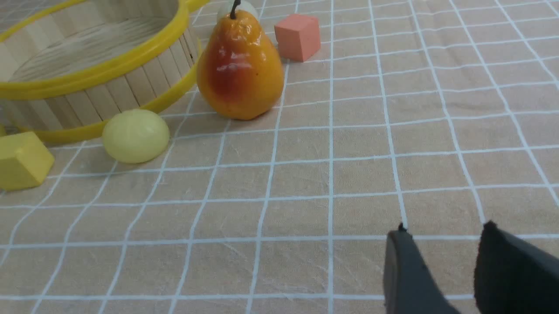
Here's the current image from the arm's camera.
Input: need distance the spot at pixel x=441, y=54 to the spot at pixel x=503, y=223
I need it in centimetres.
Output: Roughly 20.6 centimetres.
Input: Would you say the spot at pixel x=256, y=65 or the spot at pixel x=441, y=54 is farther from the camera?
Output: Probably the spot at pixel x=441, y=54.
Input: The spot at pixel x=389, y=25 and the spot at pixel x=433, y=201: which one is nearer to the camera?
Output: Going with the spot at pixel x=433, y=201.
